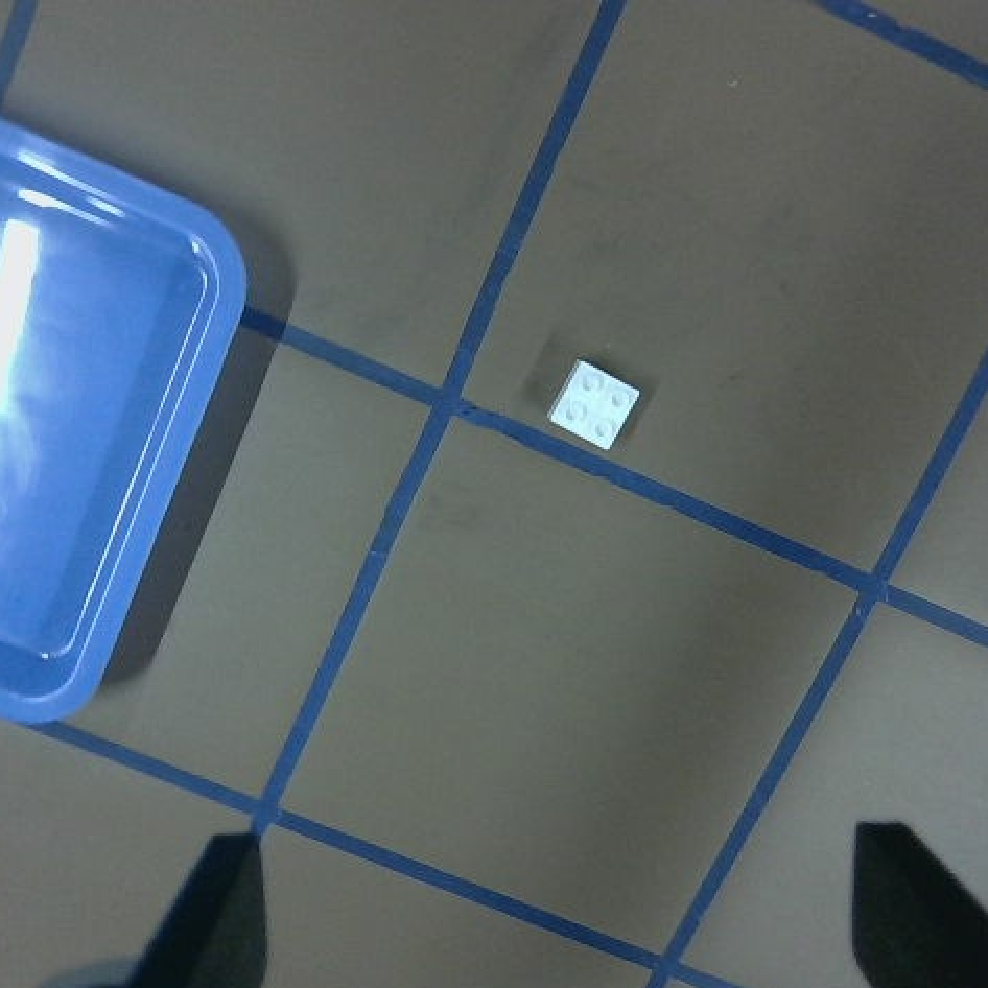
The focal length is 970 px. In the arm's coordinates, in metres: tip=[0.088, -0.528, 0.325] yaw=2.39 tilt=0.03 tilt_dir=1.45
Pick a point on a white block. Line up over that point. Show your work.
White block: pixel (594, 402)
Going straight down, the gripper lands at: (495, 529)
Offset right in the image: about 0.047 m
Offset up in the image: about 0.063 m
Image right, in the arm's axes = (cos(yaw), sin(yaw)) = (cos(2.39), sin(2.39)) = (-0.731, 0.683)
Image up, in the arm's axes = (-sin(yaw), cos(yaw)) = (-0.683, -0.731)
Move = offset right * image right + offset up * image up = 0.047 * (-0.731, 0.683) + 0.063 * (-0.683, -0.731) = (-0.077, -0.014) m
Target = tip + move = (0.088, -0.528) + (-0.077, -0.014) = (0.011, -0.542) m
Length of the move = sqrt((-0.077)^2 + (-0.014)^2) = 0.078 m
Lined up before the move (within 0.02 m)? 0.078 >= 0.02, so no
